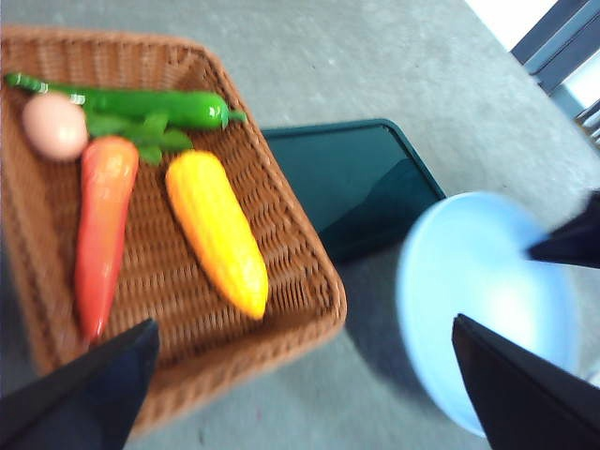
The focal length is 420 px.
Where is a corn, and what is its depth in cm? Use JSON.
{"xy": [217, 230], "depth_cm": 31.4}
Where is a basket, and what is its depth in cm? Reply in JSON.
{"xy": [300, 272], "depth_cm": 33.9}
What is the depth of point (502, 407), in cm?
9.6
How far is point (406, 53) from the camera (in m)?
0.722
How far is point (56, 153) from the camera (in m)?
0.309
